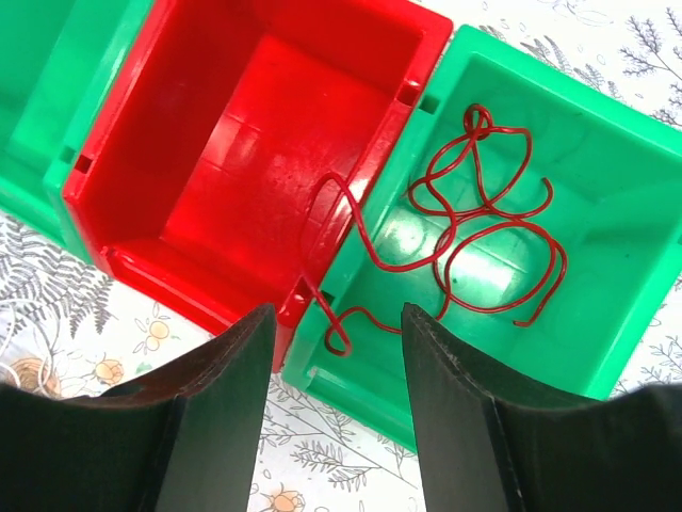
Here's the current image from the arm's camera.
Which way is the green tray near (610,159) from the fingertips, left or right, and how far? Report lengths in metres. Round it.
0.12 m to the right
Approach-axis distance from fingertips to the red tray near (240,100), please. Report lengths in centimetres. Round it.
approximately 15 cm
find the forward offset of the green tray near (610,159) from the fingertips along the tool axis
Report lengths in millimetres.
approximately 71 mm
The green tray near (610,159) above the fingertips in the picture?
yes
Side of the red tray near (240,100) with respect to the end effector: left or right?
left
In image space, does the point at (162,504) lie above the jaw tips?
no
